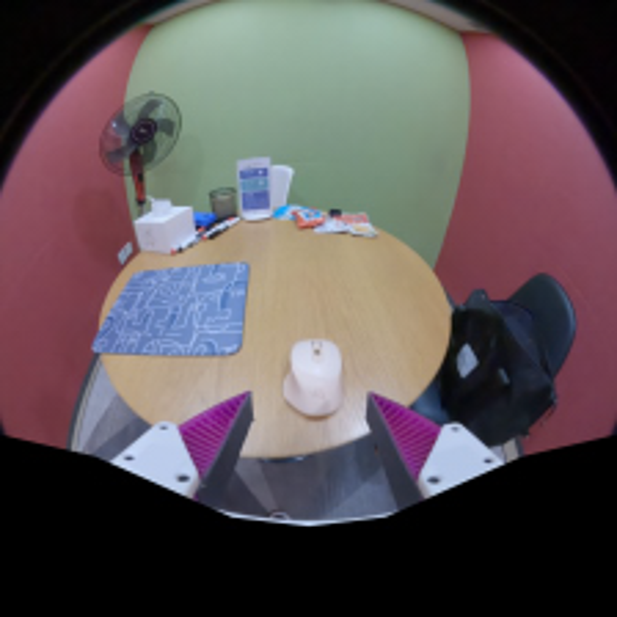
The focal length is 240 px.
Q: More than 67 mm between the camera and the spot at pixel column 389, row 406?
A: yes
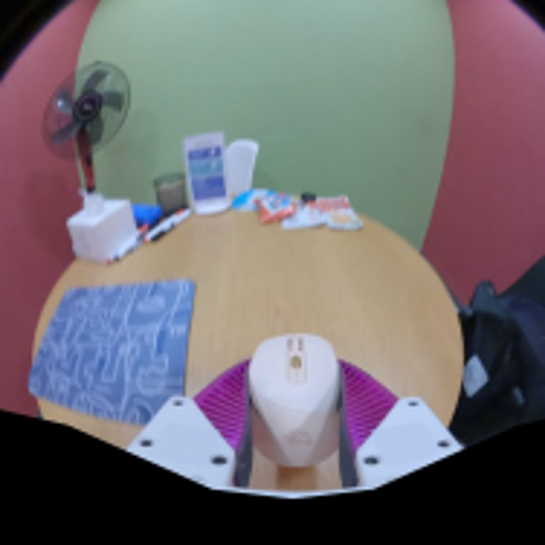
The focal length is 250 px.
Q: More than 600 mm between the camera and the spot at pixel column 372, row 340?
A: no
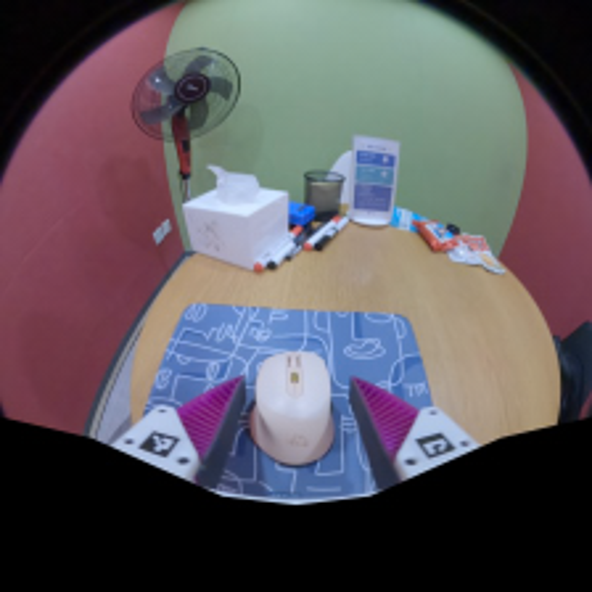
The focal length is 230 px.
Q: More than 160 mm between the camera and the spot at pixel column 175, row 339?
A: yes
